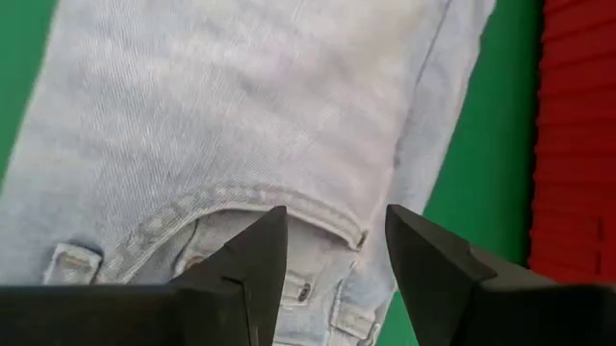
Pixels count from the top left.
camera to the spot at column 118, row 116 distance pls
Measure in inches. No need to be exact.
~6 in
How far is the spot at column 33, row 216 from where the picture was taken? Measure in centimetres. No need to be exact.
~15 cm
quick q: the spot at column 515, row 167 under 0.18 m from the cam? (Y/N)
N
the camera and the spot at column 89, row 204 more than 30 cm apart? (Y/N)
N
